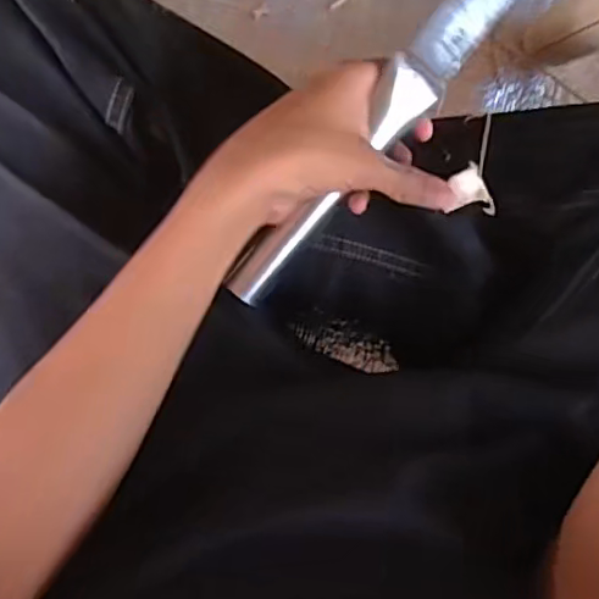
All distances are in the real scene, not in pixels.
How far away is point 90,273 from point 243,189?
103 millimetres

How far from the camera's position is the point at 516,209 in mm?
468

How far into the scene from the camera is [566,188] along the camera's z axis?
457mm

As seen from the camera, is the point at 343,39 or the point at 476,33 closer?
the point at 476,33

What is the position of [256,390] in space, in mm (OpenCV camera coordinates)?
(-25, 55, 451)

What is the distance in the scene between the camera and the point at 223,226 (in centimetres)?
38.8

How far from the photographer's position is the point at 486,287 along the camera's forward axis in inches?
18.19

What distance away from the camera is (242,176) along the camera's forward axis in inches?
15.19

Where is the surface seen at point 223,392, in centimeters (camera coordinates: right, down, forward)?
(-4.5, 5.5, 44.4)

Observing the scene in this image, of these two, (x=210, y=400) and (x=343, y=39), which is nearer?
(x=210, y=400)

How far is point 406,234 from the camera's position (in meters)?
0.470

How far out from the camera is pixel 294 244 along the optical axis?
444mm

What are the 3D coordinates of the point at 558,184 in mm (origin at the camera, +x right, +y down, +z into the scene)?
(172, -77, 459)

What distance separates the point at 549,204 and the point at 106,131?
28.5 centimetres

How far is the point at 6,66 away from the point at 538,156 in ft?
1.091

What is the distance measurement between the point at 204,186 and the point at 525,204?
0.218 metres

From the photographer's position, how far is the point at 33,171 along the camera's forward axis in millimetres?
418

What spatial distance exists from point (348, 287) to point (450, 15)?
0.190 metres

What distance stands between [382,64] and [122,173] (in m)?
0.171

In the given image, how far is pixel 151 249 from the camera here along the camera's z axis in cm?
38.6
